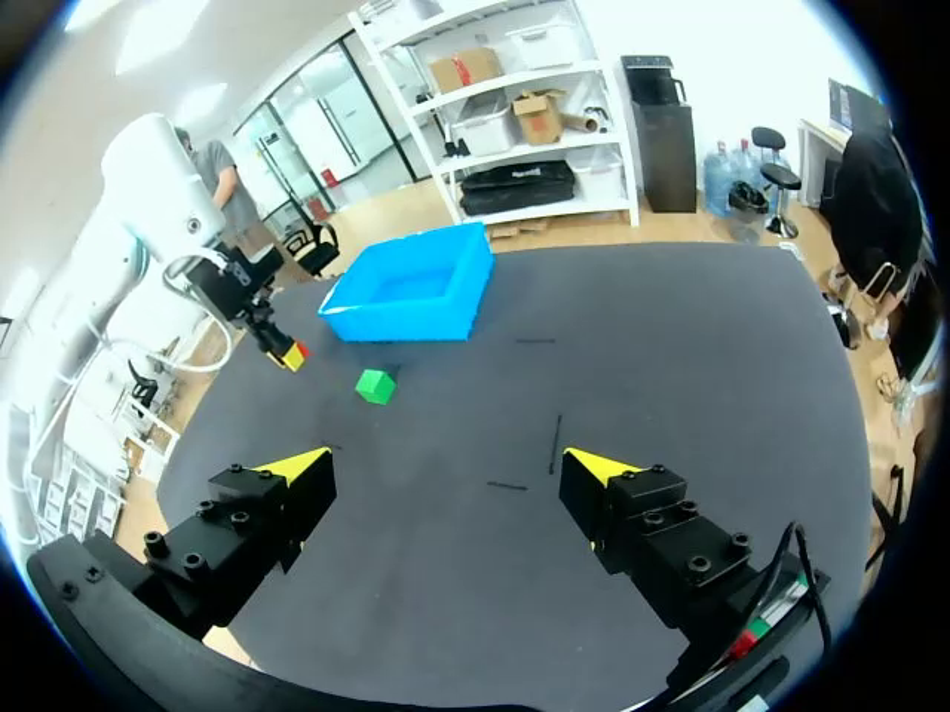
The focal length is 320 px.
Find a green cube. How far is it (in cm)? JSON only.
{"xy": [377, 386], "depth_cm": 35.6}
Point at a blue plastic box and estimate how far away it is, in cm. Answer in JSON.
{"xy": [413, 288], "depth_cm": 50.6}
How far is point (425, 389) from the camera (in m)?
0.363
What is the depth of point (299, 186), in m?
3.559
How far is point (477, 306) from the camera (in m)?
0.408
